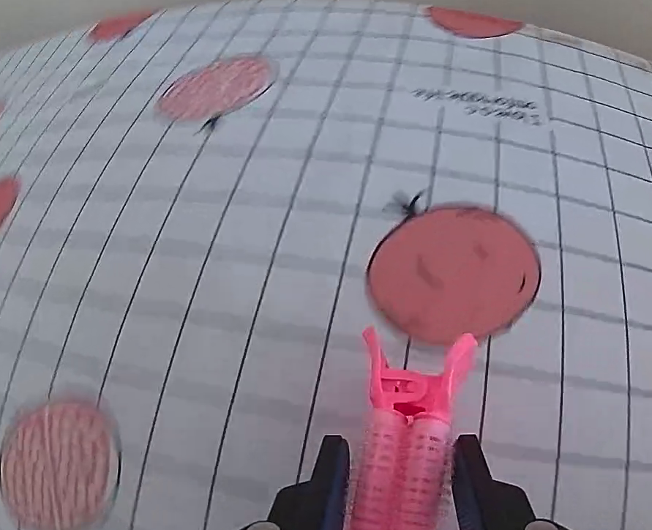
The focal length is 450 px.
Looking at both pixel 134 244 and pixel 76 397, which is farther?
pixel 134 244

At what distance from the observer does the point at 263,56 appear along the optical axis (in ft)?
0.810

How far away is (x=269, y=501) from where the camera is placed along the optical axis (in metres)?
0.125

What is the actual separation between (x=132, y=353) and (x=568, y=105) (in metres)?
0.237

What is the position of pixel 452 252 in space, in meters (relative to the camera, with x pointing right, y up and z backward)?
(0.047, 0.005, -0.164)

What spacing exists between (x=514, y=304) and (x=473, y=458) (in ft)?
0.241

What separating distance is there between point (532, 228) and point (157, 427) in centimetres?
16.0

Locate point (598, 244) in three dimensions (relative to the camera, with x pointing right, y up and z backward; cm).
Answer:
(11.0, 1.1, -15.9)

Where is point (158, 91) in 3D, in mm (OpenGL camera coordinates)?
(-102, 105, -243)

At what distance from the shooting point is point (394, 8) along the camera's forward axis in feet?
0.869

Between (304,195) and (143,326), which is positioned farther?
(304,195)

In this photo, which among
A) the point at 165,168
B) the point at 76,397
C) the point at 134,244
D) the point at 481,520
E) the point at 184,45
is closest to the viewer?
the point at 481,520

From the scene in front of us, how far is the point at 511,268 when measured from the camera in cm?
15.8

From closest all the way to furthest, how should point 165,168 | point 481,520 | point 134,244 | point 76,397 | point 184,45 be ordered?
point 481,520, point 76,397, point 134,244, point 165,168, point 184,45

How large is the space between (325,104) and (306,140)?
2.7 cm

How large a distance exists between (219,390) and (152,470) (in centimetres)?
3.7

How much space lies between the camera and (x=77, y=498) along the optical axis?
0.131 meters

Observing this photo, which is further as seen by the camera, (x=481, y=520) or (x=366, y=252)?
(x=366, y=252)

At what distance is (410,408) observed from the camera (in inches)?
4.41

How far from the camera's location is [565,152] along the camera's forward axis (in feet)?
0.611

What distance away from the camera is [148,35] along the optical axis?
288mm

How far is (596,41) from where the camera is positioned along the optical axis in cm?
26.7

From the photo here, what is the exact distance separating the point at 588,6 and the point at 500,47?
0.102m
